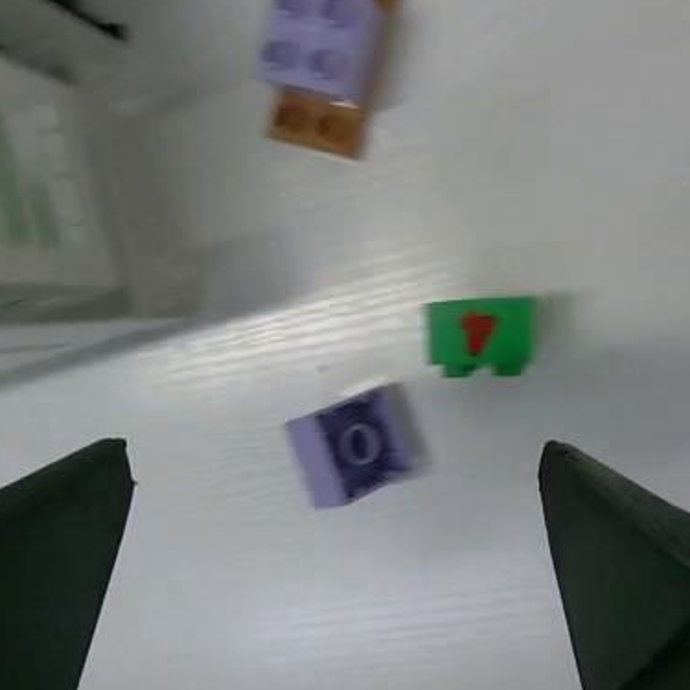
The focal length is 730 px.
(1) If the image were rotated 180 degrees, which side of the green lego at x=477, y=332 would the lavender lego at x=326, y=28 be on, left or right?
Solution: right
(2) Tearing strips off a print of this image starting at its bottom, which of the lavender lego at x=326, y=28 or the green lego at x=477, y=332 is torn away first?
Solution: the green lego
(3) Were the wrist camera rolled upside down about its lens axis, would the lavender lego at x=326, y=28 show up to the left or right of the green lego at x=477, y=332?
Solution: right
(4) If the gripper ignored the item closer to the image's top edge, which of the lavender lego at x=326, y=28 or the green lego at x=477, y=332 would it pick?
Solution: the green lego
